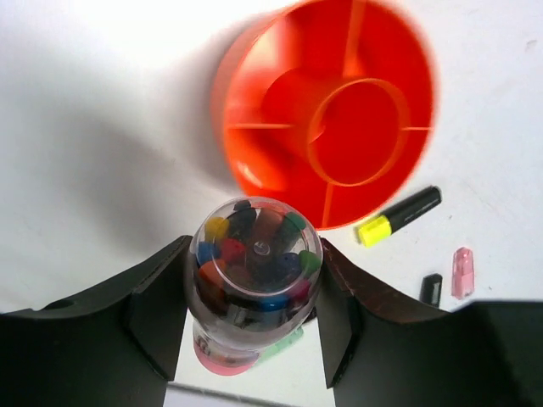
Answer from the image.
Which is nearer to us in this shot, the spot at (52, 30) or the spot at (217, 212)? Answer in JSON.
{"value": "spot at (217, 212)"}
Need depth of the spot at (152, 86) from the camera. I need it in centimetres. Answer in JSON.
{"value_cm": 26.3}
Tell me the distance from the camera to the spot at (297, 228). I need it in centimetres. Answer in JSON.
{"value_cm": 12.5}
